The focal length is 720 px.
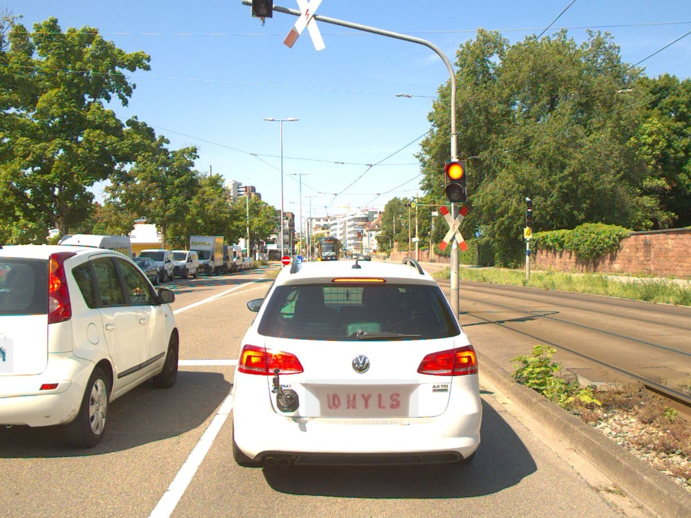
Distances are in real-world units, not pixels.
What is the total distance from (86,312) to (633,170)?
189ft

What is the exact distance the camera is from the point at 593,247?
1524 inches

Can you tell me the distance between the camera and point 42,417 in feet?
17.1

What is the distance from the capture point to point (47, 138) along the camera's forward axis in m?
33.8

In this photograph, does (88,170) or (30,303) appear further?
(88,170)

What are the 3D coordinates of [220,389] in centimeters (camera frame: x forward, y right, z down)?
(813, -140, 140)

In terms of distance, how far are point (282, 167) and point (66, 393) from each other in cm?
4430

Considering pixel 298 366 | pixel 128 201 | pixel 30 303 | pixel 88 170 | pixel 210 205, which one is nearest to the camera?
pixel 298 366

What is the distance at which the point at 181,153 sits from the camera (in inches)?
2200

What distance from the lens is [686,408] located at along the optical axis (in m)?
7.05

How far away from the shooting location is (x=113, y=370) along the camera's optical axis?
6.06 m

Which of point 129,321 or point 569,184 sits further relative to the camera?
point 569,184

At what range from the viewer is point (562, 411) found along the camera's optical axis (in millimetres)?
6404

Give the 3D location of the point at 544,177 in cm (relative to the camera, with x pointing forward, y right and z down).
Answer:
(5090, 1409, -550)

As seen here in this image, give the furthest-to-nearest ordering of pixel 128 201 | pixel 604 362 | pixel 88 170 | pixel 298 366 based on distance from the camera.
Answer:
pixel 128 201
pixel 88 170
pixel 604 362
pixel 298 366

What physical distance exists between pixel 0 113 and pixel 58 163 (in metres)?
8.15

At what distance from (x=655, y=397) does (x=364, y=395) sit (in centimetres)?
395

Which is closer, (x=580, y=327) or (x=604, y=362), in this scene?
(x=604, y=362)

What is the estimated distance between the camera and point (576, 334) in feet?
39.3

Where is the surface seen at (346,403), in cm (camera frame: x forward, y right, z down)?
(432, 0, 82)

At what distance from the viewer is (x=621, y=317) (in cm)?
1493

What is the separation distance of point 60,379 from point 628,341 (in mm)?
8621

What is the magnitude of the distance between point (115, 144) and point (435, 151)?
106 ft
